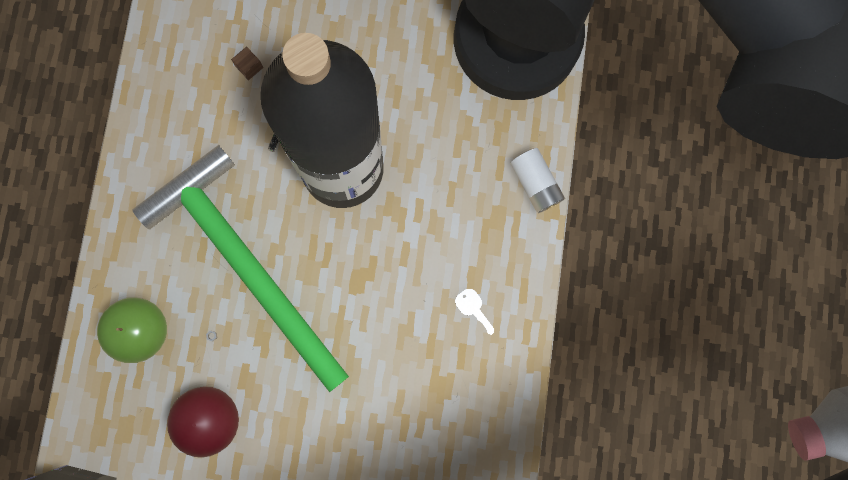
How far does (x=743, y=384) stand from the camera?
1681 millimetres

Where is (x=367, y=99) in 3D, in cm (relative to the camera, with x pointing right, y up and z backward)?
(-4.2, 10.5, -55.7)

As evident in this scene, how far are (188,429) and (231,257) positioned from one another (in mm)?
172

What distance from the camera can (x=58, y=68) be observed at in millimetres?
1738

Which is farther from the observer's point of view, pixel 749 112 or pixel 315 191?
pixel 315 191

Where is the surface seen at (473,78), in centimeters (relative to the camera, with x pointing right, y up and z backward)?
(5.3, 17.3, -80.0)

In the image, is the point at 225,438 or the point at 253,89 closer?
the point at 225,438

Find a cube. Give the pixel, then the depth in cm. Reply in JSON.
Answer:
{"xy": [247, 63], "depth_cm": 78.8}

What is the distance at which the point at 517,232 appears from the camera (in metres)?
0.793

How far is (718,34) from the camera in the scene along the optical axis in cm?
180.0

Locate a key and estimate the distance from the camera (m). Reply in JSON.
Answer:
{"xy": [472, 307], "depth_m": 0.777}

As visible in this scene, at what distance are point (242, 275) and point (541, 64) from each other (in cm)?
37.9

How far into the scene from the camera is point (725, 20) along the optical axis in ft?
1.661

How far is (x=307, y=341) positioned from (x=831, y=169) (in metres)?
1.505

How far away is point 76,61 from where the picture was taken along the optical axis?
5.716 feet

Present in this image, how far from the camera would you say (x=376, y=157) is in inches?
26.94

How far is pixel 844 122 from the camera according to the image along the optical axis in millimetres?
497

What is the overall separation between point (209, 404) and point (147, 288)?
15.3 cm
